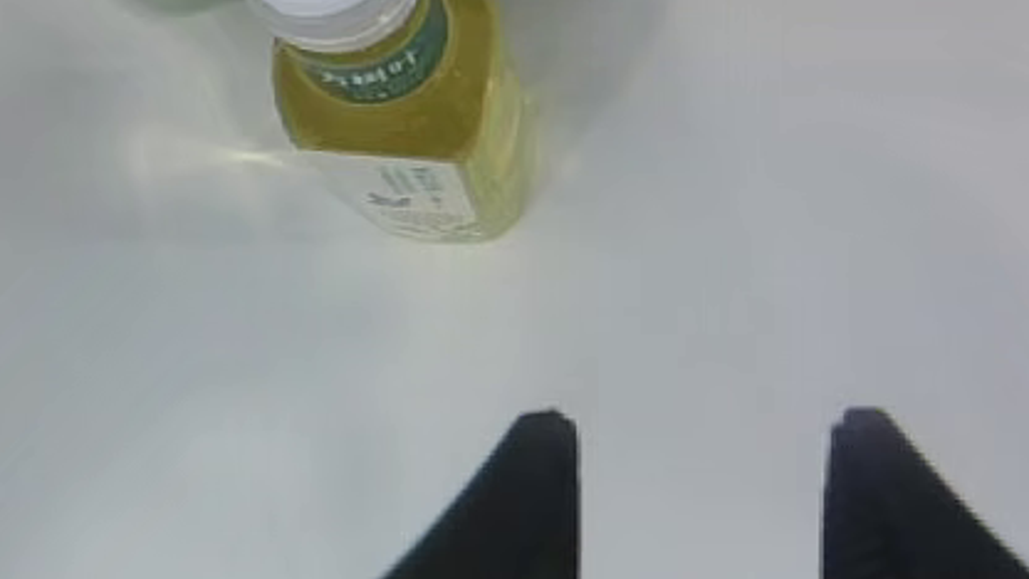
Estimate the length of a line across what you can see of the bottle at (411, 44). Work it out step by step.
True size ≈ 6.3 cm
Edge pixels: (276, 89), (495, 18)
Size in the image = √((495 − 276)² + (89 − 18)²) = 230 px
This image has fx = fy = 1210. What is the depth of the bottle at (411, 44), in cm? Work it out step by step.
Distance from the camera = focal length × true size / size in the image = 1210 × 6.3 / 230 = 33.1 cm
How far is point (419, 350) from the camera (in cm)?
45.5
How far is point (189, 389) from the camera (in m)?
0.449
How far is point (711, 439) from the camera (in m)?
0.451
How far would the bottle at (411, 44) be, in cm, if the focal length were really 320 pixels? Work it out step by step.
Distance from the camera = focal length × true size / size in the image = 320 × 6.3 / 230 = 8.8 cm
